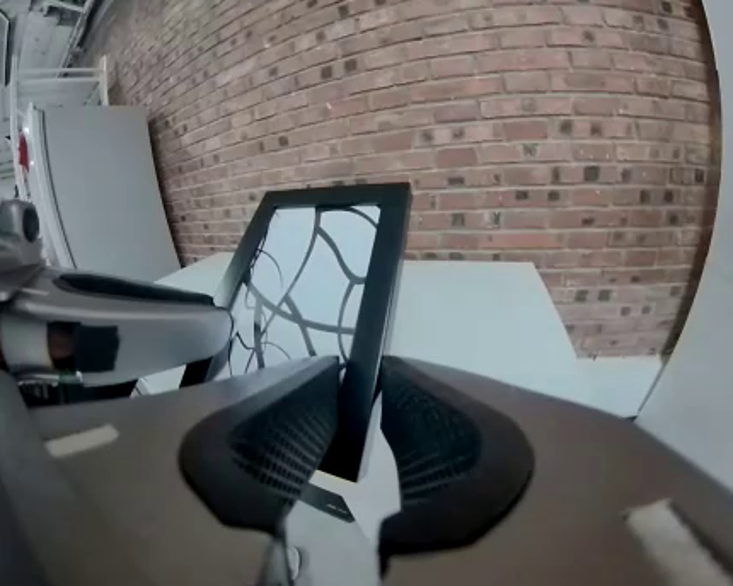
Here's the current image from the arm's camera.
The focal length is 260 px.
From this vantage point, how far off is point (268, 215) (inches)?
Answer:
about 6.2 inches
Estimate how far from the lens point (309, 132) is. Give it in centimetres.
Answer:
about 66.0 centimetres
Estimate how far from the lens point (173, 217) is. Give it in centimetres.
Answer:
about 110.5 centimetres
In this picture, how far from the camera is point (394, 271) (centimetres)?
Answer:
about 13.0 centimetres
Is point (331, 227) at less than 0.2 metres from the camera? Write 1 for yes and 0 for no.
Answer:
1
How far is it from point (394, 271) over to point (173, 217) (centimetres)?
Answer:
about 145.7 centimetres
